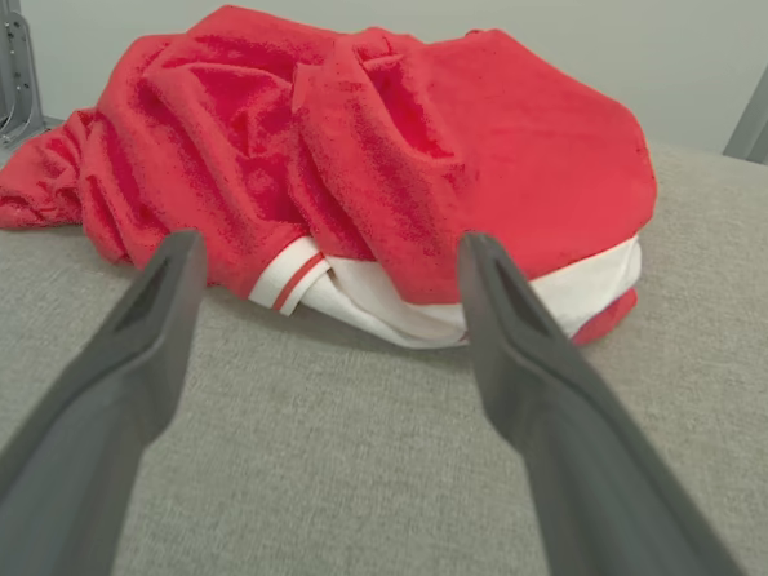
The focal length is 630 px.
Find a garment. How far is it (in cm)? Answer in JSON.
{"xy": [362, 147], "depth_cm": 24.4}
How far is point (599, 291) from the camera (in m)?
0.23
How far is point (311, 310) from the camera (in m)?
0.27
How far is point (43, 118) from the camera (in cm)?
99.6
